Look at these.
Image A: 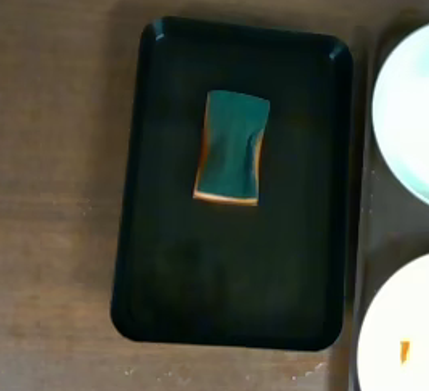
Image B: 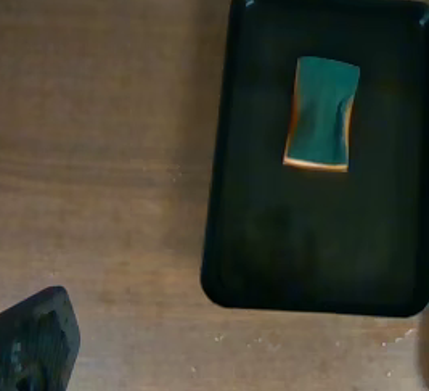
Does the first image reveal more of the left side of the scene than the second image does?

no

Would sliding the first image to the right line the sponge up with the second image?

yes

